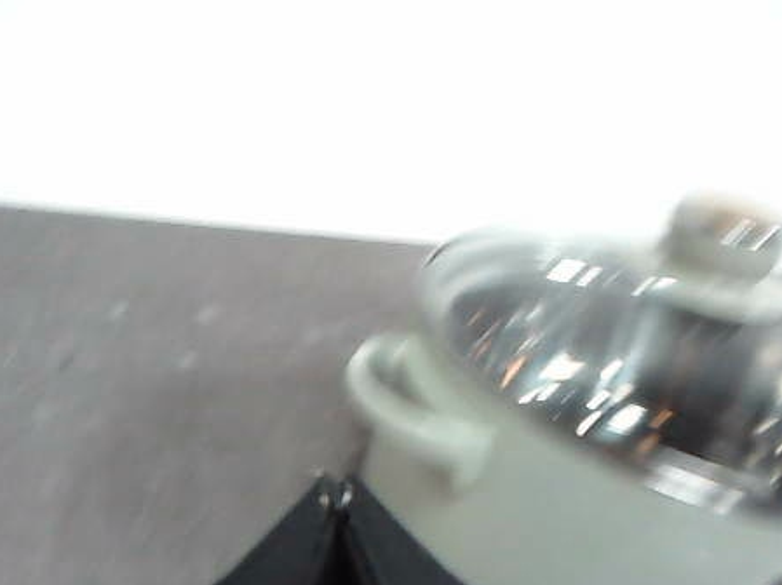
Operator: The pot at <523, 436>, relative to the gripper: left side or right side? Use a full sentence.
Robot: In this image, the pot at <523, 436> sits on the gripper's right.
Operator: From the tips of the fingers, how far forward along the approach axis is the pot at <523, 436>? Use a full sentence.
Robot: Only counting the approach direction, the pot at <523, 436> is forward of the fingertip plane by 13.2 cm.
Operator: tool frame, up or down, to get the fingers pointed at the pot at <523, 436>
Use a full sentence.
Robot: In the tool frame, the vertical direction toward the pot at <523, 436> is down.
